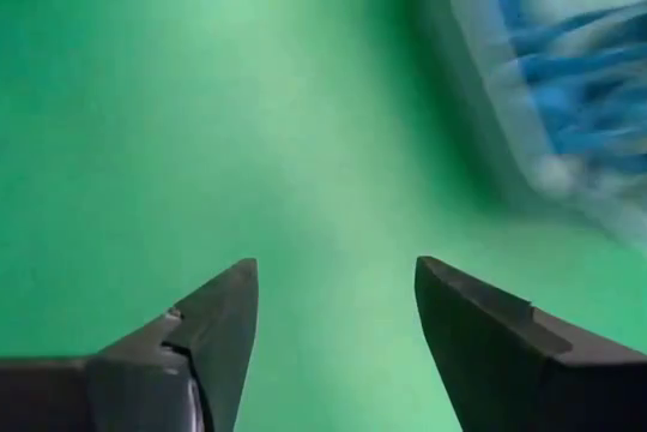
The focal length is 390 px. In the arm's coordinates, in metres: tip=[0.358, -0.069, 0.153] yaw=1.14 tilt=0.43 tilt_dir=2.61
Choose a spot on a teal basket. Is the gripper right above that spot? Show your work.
Teal basket: at (585, 108)
Spot straight below the gripper: (303, 258)
Gap right in the image ≈ 0.176 m
Gap up in the image ≈ 0.095 m
Image right, in the arm's axes = (cos(yaw), sin(yaw)) = (cos(1.14), sin(1.14)) = (0.418, 0.909)
Image up, in the arm's axes = (-sin(yaw), cos(yaw)) = (-0.909, 0.418)
Move = gap right × image right + gap up × image up = 0.176 × (0.418, 0.909) + 0.095 × (-0.909, 0.418) = (-0.013, 0.200) m
Target = tip + move = (0.358, -0.069) + (-0.013, 0.200) = (0.345, 0.131) m
Distance to move = √((-0.013)² + 0.200²) = 0.200 m
Lined up (within 0.02 m)? 0.200 ≥ 0.02, so no
